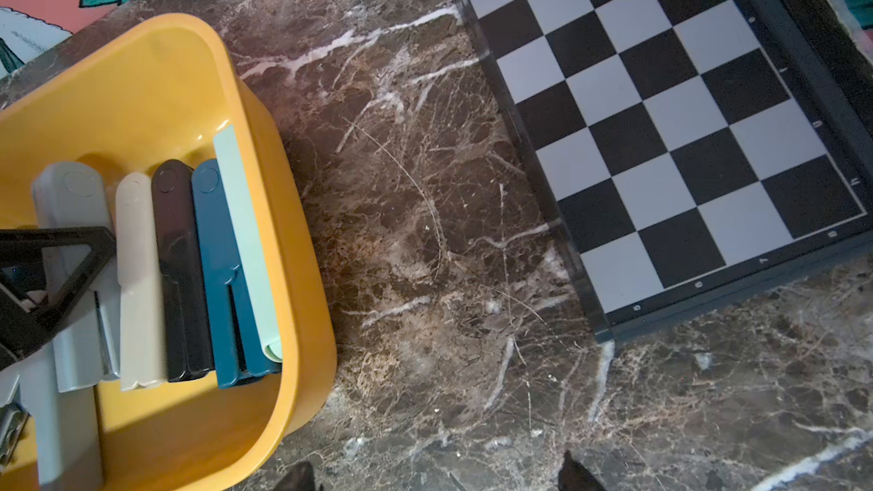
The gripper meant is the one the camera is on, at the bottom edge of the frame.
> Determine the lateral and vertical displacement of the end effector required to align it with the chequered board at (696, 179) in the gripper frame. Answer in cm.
To center the chequered board at (696, 179) on the tool axis, the gripper moves 12.1 centimeters to the right and 5.6 centimeters up.
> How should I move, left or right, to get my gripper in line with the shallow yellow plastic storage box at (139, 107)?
The shallow yellow plastic storage box at (139, 107)? left.
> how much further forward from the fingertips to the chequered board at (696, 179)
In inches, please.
4.0 inches or so.
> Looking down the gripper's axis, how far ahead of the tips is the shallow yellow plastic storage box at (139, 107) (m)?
Roughly 0.196 meters.
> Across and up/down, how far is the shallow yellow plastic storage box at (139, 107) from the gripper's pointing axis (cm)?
It's 20.3 centimeters to the left and 8.2 centimeters up in the gripper's frame.
